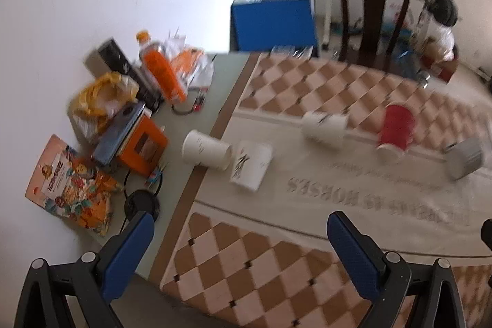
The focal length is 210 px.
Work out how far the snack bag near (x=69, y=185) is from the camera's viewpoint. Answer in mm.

370 mm

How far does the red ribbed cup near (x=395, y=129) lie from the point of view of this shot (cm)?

34.2 cm

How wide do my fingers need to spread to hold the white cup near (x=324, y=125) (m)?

0.063 m

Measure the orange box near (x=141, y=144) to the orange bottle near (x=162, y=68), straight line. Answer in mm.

193 mm

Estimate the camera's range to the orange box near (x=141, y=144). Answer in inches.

17.2 in

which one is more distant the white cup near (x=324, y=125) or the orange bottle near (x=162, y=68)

the orange bottle

